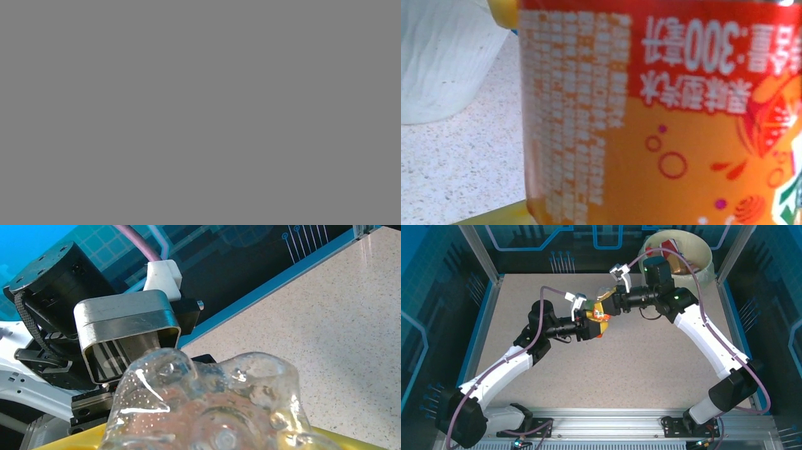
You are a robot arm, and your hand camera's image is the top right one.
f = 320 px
shift to point the jaws at the bottle at (665,148): right 2 mm, then up 41 mm
the bottle at (665,148) observed depth: 54 mm
